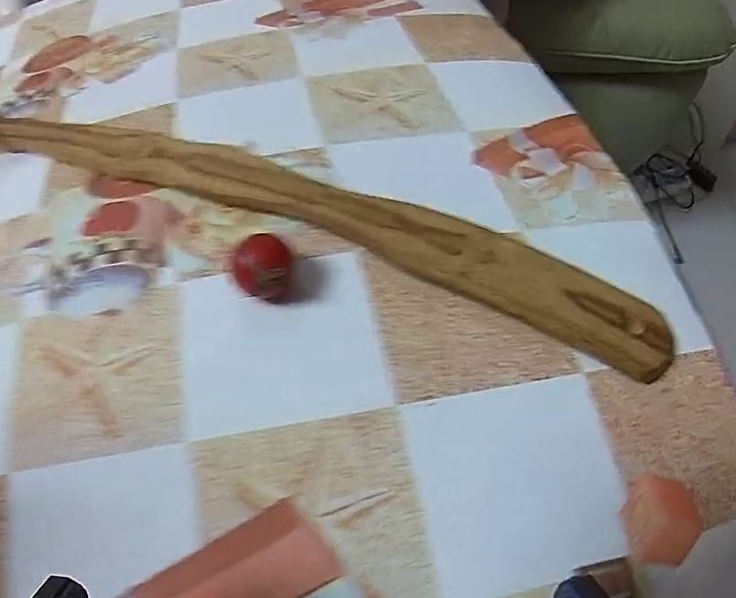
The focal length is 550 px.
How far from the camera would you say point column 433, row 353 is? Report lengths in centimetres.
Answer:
Roughly 18.0 centimetres.
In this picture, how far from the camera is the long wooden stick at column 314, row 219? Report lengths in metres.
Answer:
Roughly 0.206 metres.
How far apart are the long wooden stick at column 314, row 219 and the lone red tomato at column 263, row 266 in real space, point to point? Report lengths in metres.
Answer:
Roughly 0.037 metres.
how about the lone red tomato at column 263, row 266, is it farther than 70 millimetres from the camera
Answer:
Yes.
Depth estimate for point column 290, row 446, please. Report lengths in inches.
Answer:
Roughly 6.3 inches.
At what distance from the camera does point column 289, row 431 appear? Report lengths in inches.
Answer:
Roughly 6.4 inches.
